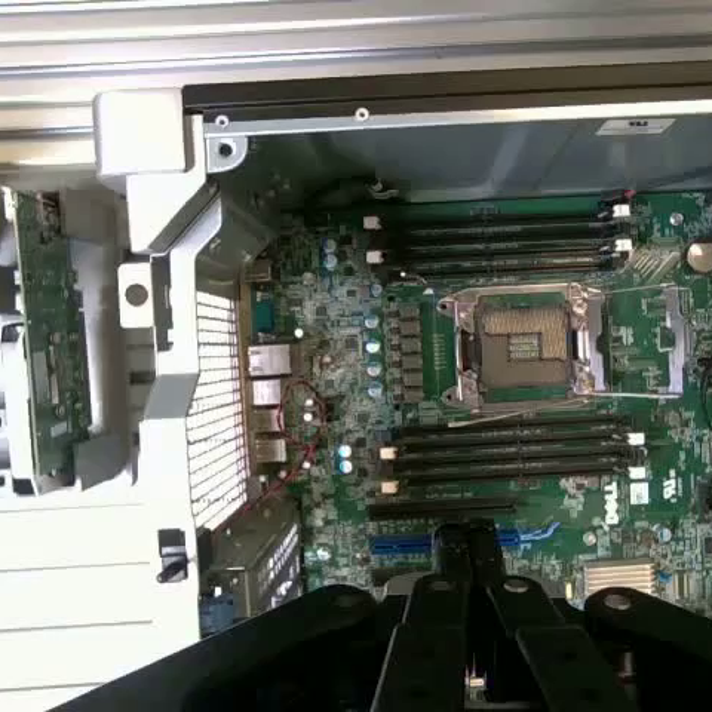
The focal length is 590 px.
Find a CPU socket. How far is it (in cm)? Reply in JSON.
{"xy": [527, 340], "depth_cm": 35.8}
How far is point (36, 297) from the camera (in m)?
0.305
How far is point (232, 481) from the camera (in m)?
0.302
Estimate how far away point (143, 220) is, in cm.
21.2
